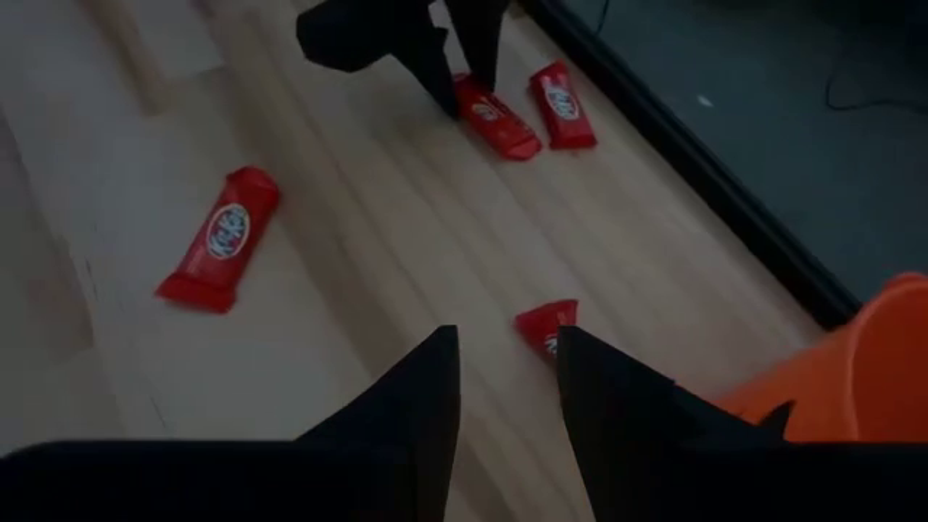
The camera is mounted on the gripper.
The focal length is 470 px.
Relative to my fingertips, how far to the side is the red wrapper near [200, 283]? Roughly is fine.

left: 16 centimeters

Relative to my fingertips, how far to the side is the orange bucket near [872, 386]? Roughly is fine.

right: 20 centimeters

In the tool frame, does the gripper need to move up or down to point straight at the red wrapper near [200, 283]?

down

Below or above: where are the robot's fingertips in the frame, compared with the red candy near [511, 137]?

below

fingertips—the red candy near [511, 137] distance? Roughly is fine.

about 26 centimeters

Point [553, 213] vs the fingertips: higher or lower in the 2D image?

higher

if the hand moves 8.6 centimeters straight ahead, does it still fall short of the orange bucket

yes

